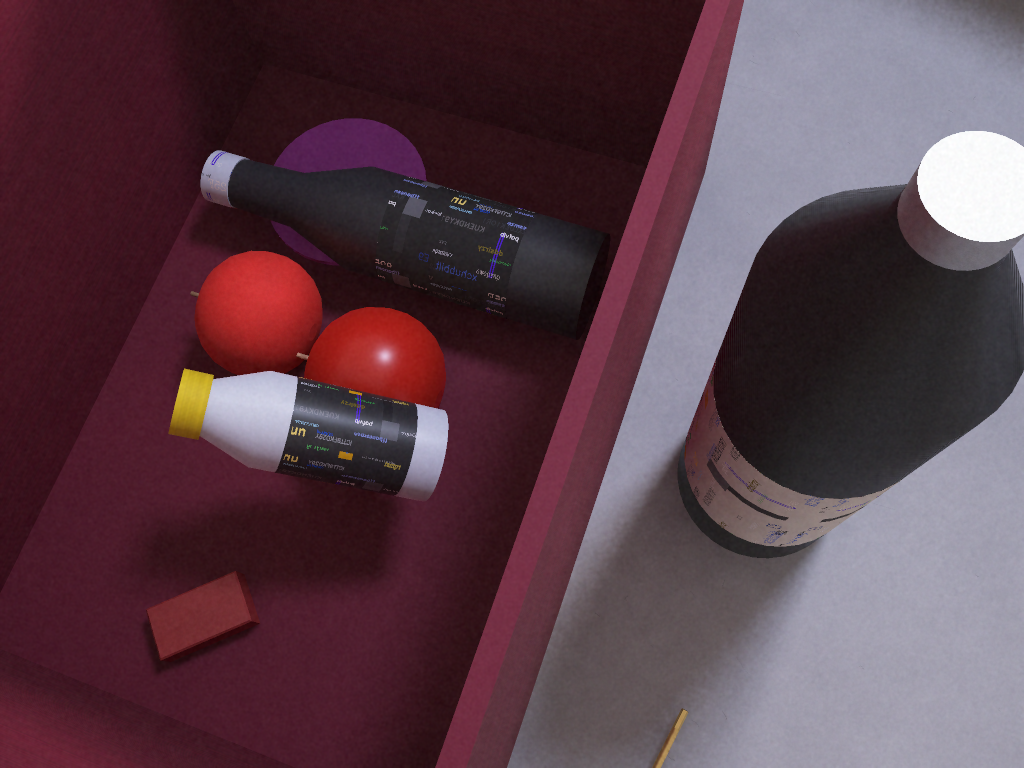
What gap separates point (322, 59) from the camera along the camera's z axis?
0.601m

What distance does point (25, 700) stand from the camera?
41.3 cm

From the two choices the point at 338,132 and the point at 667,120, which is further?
the point at 338,132

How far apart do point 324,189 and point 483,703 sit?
32.8 cm

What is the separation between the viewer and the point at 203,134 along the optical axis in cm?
58.9

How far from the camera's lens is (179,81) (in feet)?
1.800

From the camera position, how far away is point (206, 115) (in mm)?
585

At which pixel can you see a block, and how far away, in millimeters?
(202, 616), 506 millimeters

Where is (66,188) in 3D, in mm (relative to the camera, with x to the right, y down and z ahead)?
(-222, -97, 485)

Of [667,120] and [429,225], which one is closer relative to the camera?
[667,120]

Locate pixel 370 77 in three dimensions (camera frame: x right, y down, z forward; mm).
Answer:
(-87, -189, 602)

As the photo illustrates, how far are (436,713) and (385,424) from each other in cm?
16.0

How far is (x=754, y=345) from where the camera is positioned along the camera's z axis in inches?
12.02

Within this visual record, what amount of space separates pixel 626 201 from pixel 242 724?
0.361 metres

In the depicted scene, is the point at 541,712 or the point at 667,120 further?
the point at 541,712

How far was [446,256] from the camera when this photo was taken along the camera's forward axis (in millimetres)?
514

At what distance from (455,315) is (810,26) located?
29.3 centimetres

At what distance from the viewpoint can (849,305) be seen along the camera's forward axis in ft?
0.888
